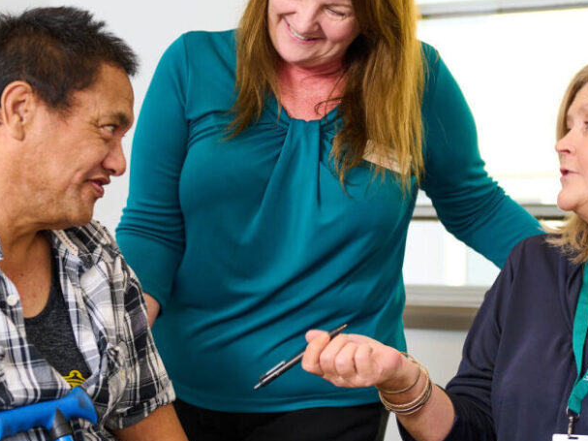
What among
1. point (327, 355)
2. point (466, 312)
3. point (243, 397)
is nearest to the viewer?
point (327, 355)

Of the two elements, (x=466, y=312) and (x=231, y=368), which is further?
(x=466, y=312)

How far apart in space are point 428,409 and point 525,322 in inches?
9.3

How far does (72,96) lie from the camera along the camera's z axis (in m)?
1.48

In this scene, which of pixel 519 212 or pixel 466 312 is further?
pixel 466 312

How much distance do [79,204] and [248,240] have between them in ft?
1.42

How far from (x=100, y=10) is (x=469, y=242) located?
192 cm

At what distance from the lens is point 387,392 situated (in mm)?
1602

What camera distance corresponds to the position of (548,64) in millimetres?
3269

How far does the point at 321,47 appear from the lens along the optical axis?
1.87m

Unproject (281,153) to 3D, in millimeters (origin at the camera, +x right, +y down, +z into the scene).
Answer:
(-21, -112, 1883)

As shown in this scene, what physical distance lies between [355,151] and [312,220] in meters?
0.14

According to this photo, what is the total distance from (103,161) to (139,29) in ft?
7.14

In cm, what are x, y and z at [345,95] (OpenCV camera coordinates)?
(9, -22, 193)

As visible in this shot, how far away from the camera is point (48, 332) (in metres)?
1.55

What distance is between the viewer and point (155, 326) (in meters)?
1.98

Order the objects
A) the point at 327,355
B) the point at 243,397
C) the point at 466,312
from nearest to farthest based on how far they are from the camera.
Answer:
the point at 327,355 → the point at 243,397 → the point at 466,312

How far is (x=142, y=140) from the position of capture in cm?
193

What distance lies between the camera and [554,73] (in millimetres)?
3260

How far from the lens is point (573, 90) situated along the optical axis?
6.10 feet

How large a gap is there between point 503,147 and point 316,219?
1.60 metres

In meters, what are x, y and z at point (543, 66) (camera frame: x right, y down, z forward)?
(0.73, -0.45, 3.27)

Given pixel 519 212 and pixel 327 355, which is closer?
pixel 327 355
